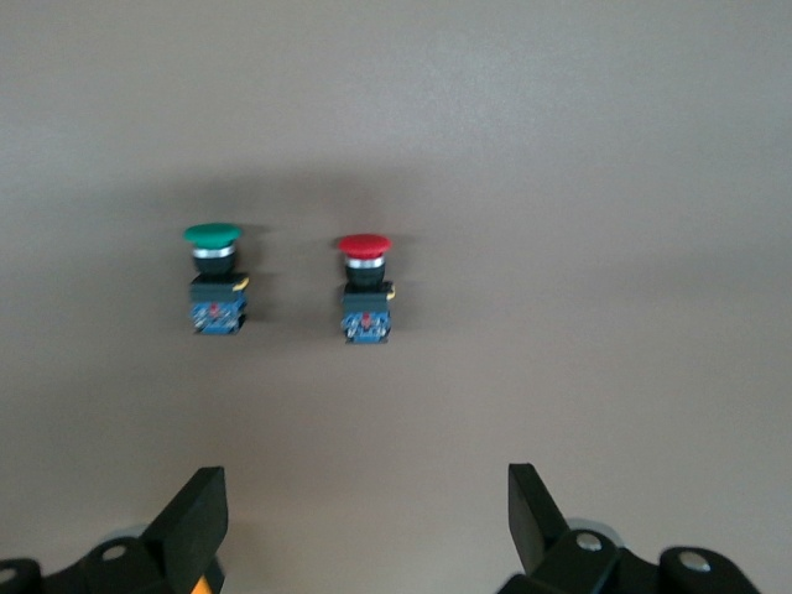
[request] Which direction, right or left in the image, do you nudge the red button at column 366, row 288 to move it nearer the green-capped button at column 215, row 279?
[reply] left
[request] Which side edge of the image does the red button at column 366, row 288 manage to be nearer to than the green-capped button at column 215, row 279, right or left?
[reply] right
